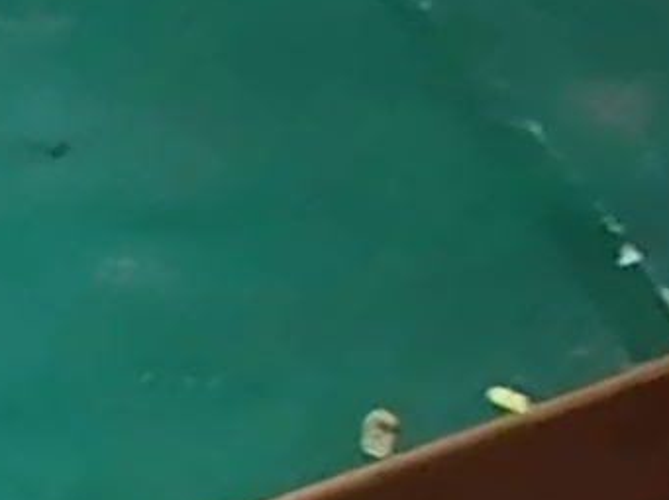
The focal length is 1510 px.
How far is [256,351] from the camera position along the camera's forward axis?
0.699 metres

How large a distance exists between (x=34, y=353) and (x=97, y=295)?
0.149 feet

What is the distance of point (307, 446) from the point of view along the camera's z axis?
0.665 m

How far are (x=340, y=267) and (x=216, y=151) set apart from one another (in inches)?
3.52

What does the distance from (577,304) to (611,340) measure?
26mm

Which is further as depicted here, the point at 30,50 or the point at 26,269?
the point at 30,50

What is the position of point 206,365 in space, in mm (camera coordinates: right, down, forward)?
(-57, 52, 688)

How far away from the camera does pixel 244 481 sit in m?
0.647

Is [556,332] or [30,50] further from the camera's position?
[30,50]

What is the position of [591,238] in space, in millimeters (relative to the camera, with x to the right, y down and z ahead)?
(127, -6, 743)

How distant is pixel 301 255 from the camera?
734 mm

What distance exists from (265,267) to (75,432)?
0.130 meters

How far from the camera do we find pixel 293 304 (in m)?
0.719

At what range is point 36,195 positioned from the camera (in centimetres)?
73.6

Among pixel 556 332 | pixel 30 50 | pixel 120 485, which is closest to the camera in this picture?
pixel 120 485

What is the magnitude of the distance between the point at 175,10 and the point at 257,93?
2.65 inches

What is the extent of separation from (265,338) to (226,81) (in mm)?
159

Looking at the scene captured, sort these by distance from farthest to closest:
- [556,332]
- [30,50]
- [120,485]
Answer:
[30,50] > [556,332] > [120,485]

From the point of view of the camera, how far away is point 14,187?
0.744m

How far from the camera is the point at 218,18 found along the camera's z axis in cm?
82.2

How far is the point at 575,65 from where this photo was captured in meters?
0.848

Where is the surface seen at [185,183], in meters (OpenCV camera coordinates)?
(-0.073, -0.033, 0.745)

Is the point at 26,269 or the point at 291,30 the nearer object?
the point at 26,269
